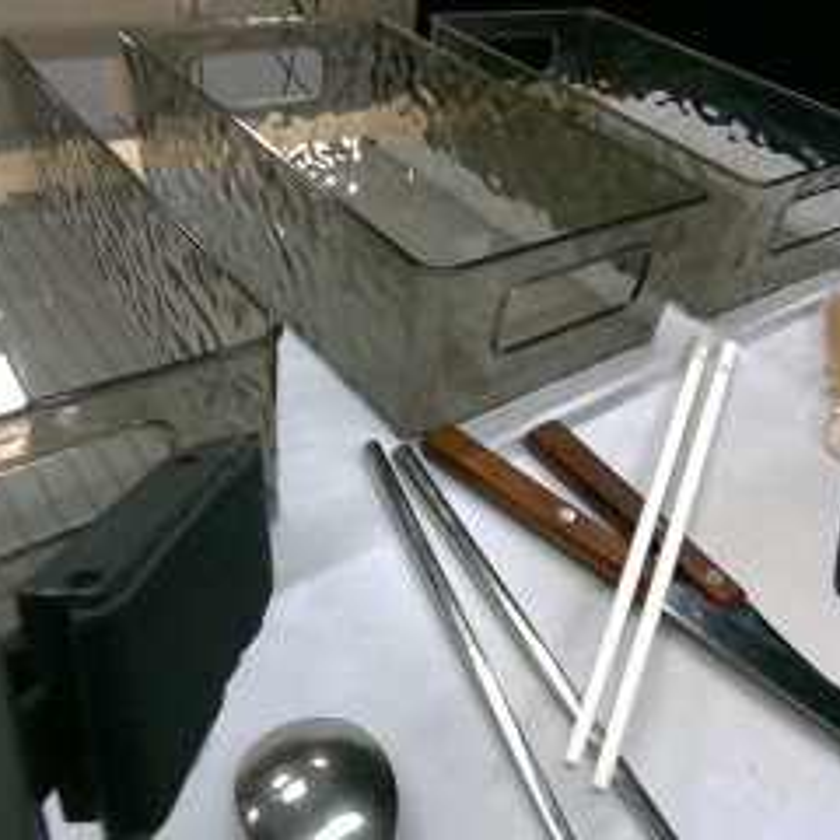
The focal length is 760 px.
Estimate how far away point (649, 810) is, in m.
0.197
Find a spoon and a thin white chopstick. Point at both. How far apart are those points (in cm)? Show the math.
Spoon: at (313, 778), depth ≈ 18.2 cm
Thin white chopstick: at (635, 568), depth ≈ 24.5 cm
Gap across the image ≈ 9.7 cm
Depth gap = 24.5 - 18.2 = 6.3 cm
Total distance = √(gap across the image² + depth gap²) = √(9.7² + 6.3²) = 11.6 cm
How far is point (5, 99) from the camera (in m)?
0.346
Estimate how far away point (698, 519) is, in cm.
28.4
